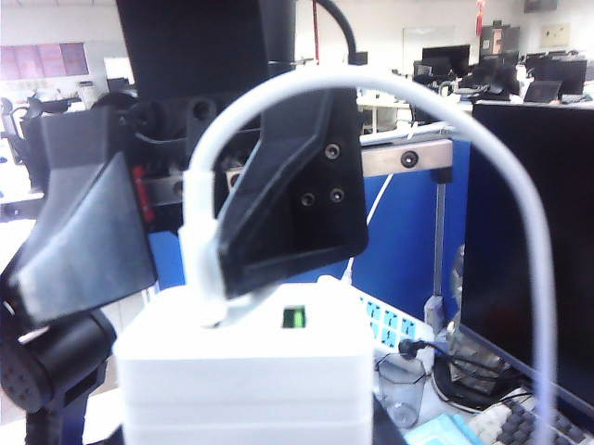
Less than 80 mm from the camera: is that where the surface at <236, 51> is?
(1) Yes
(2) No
2
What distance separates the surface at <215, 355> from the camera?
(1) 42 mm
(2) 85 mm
2
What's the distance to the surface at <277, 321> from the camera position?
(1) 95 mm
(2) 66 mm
1
